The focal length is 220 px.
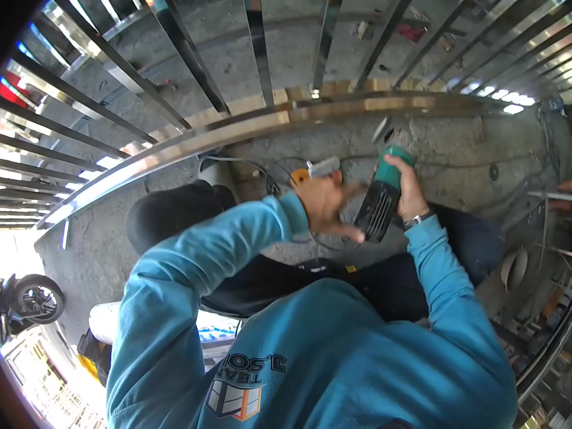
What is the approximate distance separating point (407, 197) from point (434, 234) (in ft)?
0.288

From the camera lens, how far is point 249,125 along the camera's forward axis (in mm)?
826

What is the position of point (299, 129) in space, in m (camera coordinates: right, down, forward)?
(0.048, -0.325, 0.798)

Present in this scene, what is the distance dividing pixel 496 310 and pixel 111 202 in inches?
97.56

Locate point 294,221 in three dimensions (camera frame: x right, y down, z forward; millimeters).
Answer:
(13, 11, 339)

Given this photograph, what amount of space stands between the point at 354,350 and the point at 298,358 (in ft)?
0.240

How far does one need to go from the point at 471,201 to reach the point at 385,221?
2.922 feet

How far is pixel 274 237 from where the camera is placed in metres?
0.329

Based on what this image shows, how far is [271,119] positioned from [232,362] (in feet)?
2.619

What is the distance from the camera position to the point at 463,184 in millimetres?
813

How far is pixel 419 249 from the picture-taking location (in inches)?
13.53

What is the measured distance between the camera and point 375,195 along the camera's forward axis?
0.372 metres

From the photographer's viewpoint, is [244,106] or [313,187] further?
[244,106]

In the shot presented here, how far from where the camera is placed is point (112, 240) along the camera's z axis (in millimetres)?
854

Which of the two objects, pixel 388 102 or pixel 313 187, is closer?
pixel 313 187

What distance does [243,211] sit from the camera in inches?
13.12

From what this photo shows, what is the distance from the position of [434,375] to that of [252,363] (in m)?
0.198

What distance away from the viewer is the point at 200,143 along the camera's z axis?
1246mm

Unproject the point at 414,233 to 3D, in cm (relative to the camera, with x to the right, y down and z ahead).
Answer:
(23.5, 3.6, 35.7)

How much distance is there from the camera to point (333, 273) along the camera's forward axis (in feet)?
2.235
